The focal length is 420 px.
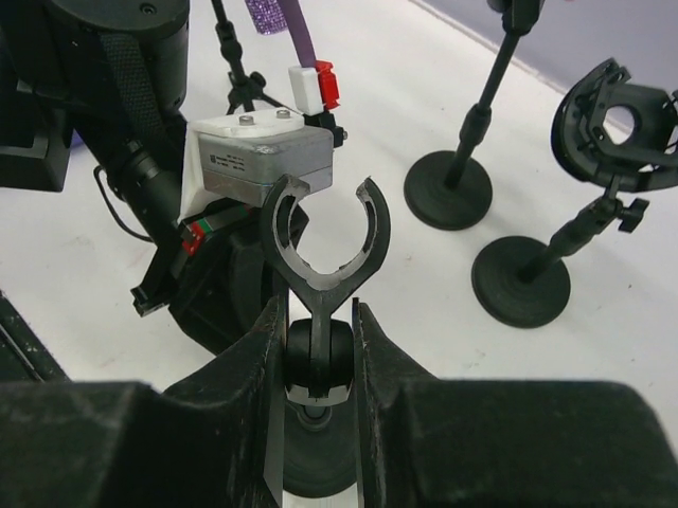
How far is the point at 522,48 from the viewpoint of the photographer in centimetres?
61.3

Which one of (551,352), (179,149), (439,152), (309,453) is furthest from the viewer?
(439,152)

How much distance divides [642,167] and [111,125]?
0.355 meters

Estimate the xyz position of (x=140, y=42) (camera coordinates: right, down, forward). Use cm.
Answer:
(-8.2, -8.7, 16.8)

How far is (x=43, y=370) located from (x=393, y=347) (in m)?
0.501

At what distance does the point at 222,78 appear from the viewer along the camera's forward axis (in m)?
0.604

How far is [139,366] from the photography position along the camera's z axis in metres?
0.451

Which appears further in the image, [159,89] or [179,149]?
[179,149]

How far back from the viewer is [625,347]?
17.95 inches

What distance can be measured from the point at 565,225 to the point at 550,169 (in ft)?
0.716

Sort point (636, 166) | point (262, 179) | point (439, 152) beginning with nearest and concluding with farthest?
point (262, 179) < point (636, 166) < point (439, 152)

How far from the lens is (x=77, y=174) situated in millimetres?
544

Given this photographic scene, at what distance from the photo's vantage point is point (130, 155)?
0.727 feet

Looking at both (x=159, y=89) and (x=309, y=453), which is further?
(x=309, y=453)

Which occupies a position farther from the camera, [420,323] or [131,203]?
[420,323]

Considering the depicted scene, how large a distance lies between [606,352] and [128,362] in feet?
1.724

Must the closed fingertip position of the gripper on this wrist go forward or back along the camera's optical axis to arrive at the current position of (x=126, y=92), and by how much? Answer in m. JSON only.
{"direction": "forward", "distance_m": 0.034}

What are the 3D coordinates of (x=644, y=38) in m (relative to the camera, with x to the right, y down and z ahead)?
(0.367, -0.264, 0.498)

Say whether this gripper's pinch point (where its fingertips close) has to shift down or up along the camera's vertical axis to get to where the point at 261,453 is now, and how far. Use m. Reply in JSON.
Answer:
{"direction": "down", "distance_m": 0.021}

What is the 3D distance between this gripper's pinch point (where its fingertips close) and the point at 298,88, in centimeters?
9.0

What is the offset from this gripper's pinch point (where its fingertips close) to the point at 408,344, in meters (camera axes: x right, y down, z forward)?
(0.079, 0.078, 0.309)

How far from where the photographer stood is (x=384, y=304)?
1.561 ft

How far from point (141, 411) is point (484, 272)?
0.473m

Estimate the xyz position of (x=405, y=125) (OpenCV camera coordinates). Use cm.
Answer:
(8.7, -18.0, 57.1)

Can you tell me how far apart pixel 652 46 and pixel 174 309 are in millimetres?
608

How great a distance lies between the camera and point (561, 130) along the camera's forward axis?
310mm

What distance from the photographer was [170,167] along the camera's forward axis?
0.226m
